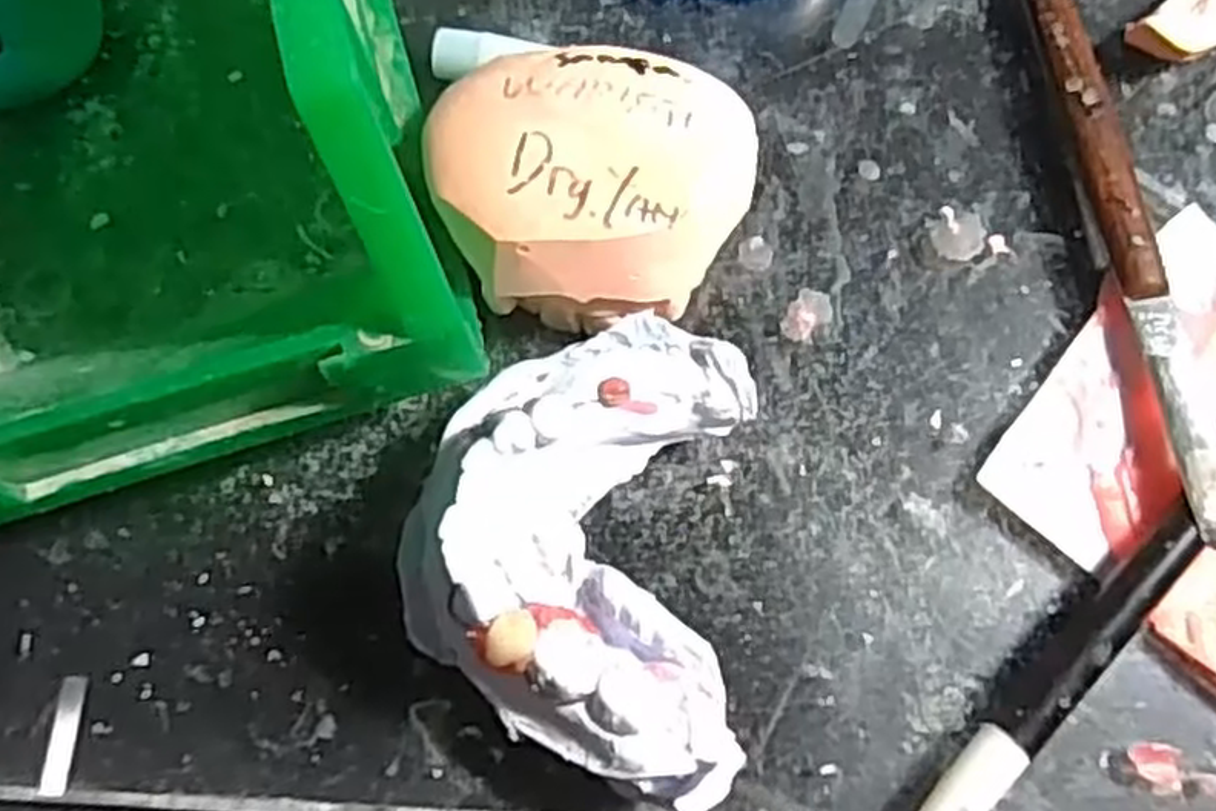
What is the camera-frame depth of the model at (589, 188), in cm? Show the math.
Edge pixels: (424, 180), (756, 180)
Actual size across the view ≈ 6.6 cm
Size in pixels = 756 − 424 = 332 px
Focal length ≈ 1060 px
Distance from the camera = focal length × actual size ÷ size in pixels = 1060 × 6.6 ÷ 332 = 21.1 cm
